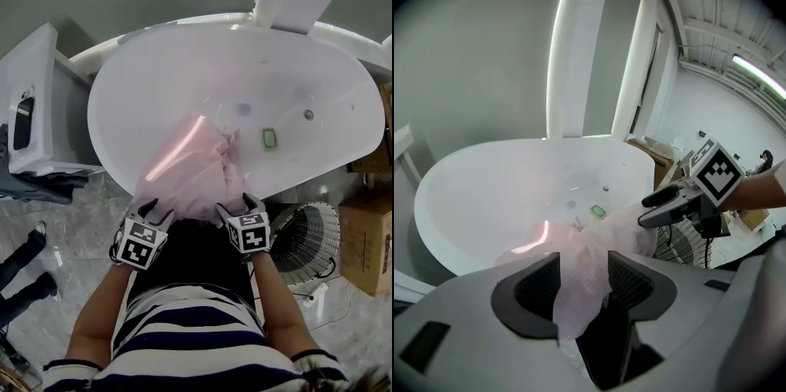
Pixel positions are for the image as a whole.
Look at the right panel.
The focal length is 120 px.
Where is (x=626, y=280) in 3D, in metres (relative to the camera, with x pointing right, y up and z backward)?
(0.026, -0.060, -0.070)

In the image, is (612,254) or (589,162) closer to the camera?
(612,254)

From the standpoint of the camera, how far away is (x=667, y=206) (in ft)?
0.59

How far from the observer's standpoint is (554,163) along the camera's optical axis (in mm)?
744

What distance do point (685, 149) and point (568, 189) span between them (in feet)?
10.26

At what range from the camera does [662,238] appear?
1.522ft

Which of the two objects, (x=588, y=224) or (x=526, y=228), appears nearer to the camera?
(x=526, y=228)

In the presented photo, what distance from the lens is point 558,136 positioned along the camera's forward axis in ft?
2.53

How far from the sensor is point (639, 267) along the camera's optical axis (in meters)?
0.06

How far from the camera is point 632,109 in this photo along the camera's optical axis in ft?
3.81

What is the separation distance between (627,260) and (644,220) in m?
0.14

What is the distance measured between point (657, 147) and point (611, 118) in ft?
2.18

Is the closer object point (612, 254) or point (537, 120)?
point (612, 254)

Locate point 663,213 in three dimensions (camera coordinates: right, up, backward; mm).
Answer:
(124, -29, -177)

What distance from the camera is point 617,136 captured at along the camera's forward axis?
1444mm

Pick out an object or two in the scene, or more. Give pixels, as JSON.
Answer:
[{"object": "cloth", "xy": [588, 261]}]

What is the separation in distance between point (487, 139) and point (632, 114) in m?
1.49

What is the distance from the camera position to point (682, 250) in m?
0.61
